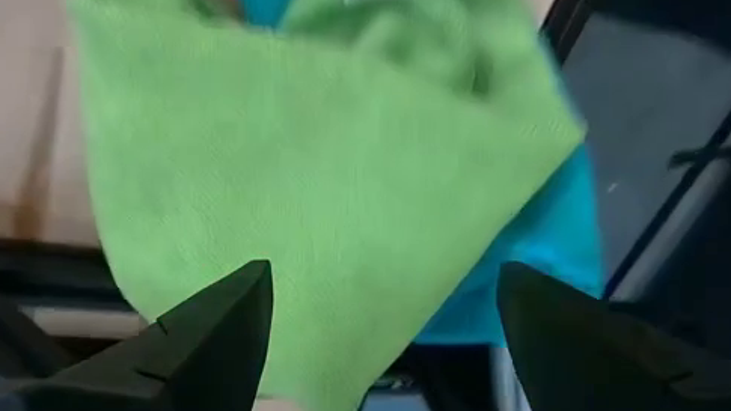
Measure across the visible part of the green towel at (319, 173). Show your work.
Actual size ≈ 16.2 cm
Endpoints: (92, 200), (578, 144)
Size in the image = √((578 − 92)² + (200 − 144)²) = 489 px
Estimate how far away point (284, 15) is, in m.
0.172
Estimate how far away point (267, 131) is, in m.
0.146
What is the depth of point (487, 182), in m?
0.152
